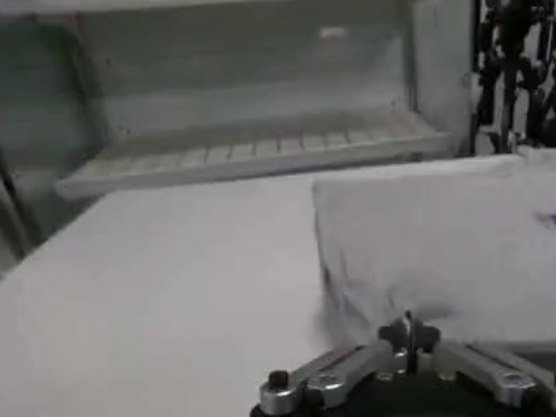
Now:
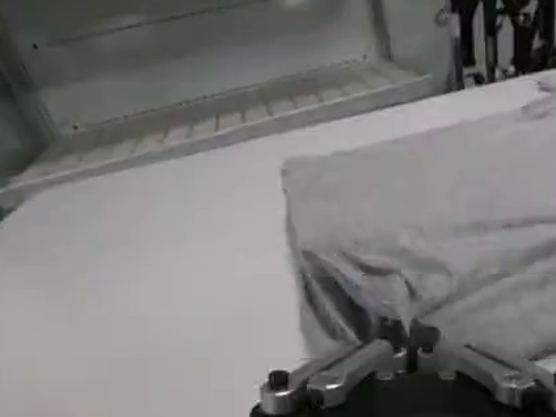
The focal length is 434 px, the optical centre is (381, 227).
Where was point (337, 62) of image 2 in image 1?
[368, 106]
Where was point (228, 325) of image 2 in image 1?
[257, 325]
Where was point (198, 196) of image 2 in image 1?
[239, 219]
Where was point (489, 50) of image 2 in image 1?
[505, 115]
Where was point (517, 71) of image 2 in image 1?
[527, 138]
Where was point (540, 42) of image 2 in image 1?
[554, 114]
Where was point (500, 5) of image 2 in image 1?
[520, 79]
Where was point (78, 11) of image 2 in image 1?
[151, 36]
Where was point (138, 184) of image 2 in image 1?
[189, 200]
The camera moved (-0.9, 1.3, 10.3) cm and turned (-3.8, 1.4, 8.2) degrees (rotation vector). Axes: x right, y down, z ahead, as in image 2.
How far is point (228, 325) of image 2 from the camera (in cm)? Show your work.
Same point in image 1: (257, 325)
Lens distortion: small
With the camera's turn undone = (257, 325) rotated by (3.8, -1.4, -8.2) degrees = (260, 313)
Parallax in x = 260 - 228 = 32 px
Pixels from centre = 260 - 381 = -121 px
Depth = (focal length * move right - pixels from centre * move ahead) / parallax = (434 * (-0.9) - (-121) * 10.3) / 32 = (-390.6 - (-1246.3)) / 32 = 855.7 / 32 = 26.7 cm
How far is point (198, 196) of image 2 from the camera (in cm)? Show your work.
Same point in image 1: (239, 219)
Lens distortion: small
With the camera's turn undone = (239, 219) rotated by (3.8, -1.4, -8.2) degrees = (225, 211)
Parallax in x = 225 - 198 = 27 px
Pixels from centre = 225 - 381 = -156 px
Depth = (focal length * move right - pixels from centre * move ahead) / parallax = (434 * (-0.9) - (-156) * 10.3) / 27 = (-390.6 - (-1606.8)) / 27 = 1216.2 / 27 = 45.0 cm
